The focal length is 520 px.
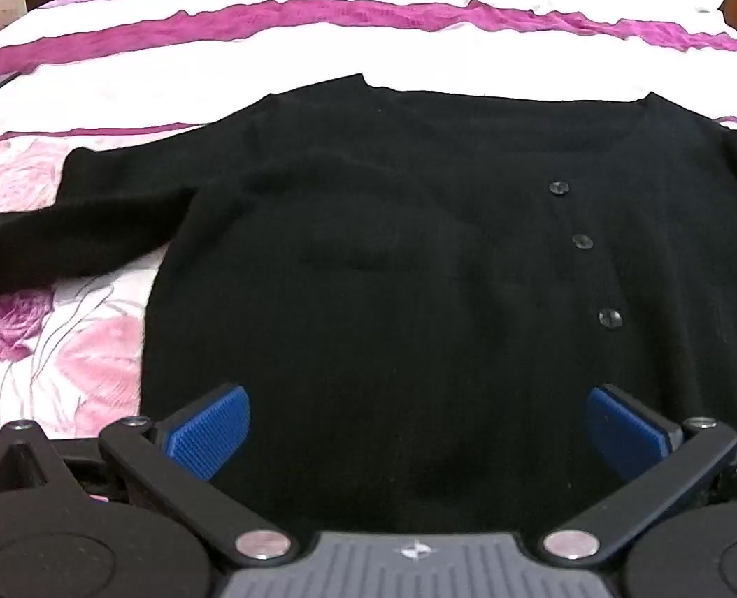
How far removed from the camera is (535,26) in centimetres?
58.6

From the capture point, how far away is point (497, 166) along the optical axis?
323 mm

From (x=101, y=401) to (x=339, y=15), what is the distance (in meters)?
0.558

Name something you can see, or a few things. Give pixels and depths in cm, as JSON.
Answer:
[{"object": "pink-and-white floral bed", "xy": [350, 11], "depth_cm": 60.4}]

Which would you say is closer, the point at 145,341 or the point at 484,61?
the point at 145,341

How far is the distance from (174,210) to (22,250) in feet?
0.286

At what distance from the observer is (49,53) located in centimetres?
59.6

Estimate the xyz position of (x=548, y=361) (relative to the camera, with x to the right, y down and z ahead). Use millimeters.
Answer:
(78, 28, 216)

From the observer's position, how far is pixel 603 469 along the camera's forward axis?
0.607 feet

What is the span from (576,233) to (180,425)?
239mm

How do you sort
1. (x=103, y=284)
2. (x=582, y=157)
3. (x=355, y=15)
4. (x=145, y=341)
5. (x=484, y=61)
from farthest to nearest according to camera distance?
(x=355, y=15) → (x=484, y=61) → (x=582, y=157) → (x=103, y=284) → (x=145, y=341)

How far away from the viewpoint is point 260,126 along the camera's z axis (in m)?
0.356

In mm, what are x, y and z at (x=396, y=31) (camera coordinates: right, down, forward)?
(25, -292, 517)

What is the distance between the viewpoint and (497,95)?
1.370 ft

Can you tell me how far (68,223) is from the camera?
23.3 cm

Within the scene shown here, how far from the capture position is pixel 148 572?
5.4 cm

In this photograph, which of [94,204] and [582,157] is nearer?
[94,204]
